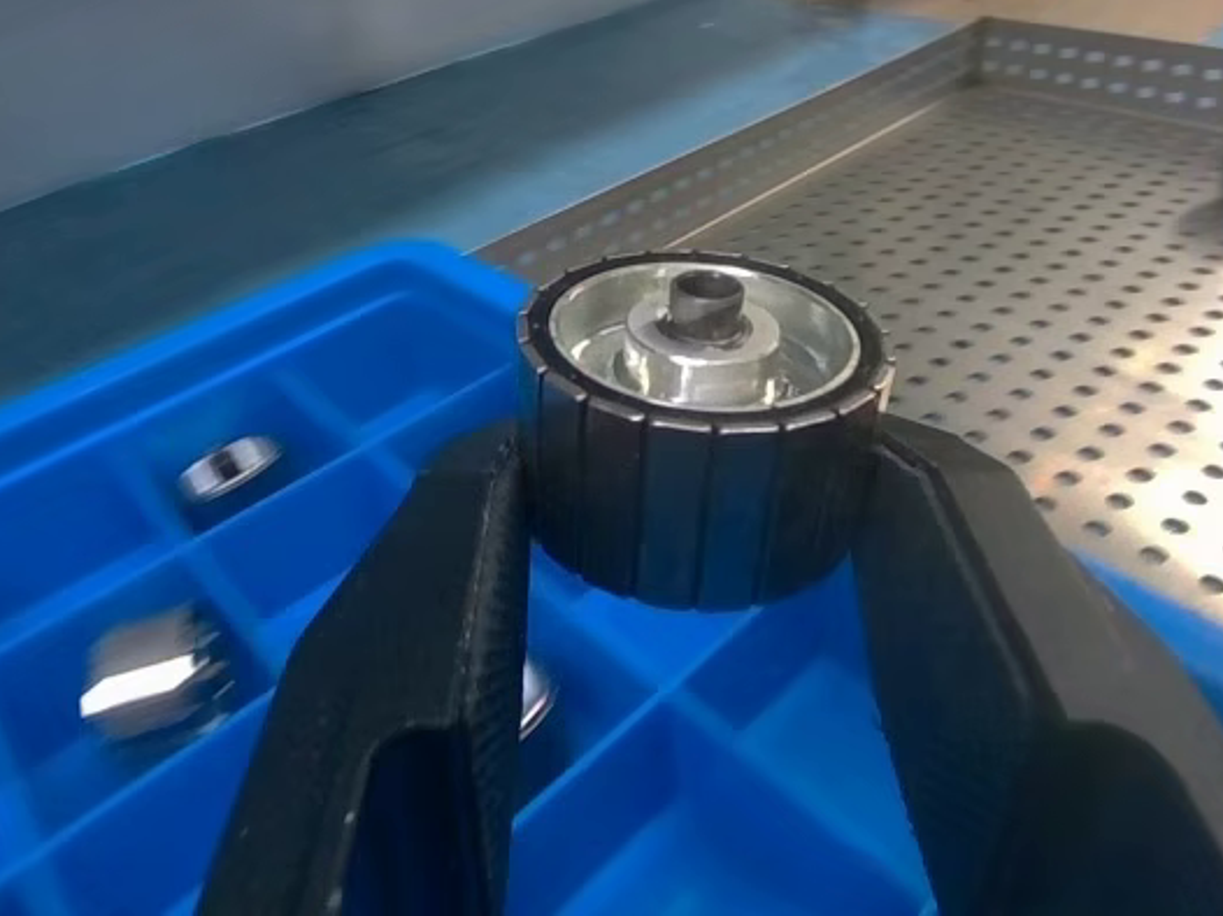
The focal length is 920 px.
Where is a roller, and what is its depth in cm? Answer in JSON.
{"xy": [701, 414], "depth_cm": 7.6}
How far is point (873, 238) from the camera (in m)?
0.42
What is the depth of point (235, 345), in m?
0.28
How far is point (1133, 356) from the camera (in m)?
0.32
